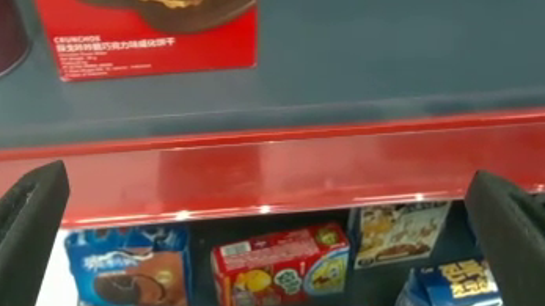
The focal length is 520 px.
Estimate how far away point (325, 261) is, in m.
0.472
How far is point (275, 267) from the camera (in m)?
0.465
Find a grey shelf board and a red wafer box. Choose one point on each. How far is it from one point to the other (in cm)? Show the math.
Grey shelf board: pixel (406, 36), depth ~ 23.9 cm
Red wafer box: pixel (277, 269), depth ~ 46.6 cm
Difference across the image ~ 13.7 cm
Depth difference = 46.6 - 23.9 = 22.7 cm
Distance = sqrt(difference across the image**2 + depth difference**2) = sqrt(13.7**2 + 22.7**2) = 26.5 cm
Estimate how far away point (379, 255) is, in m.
0.510
